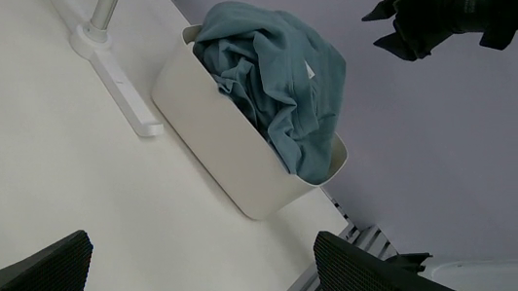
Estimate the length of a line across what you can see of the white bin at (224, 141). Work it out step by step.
Real size ~ 26.0 cm
Edges: (170, 55), (281, 207)
Size in pixels = sqrt((281 - 170)**2 + (207 - 55)**2) = 188 px
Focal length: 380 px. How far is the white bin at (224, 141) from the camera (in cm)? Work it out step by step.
Distance = focal length * real size / size in pixels = 380 * 26.0 / 188 = 52.6 cm
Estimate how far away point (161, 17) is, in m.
0.753
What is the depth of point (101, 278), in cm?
38.1
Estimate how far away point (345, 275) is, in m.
0.122
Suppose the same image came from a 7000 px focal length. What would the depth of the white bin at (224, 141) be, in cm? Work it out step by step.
Distance = focal length * real size / size in pixels = 7000 * 26.0 / 188 = 968.1 cm
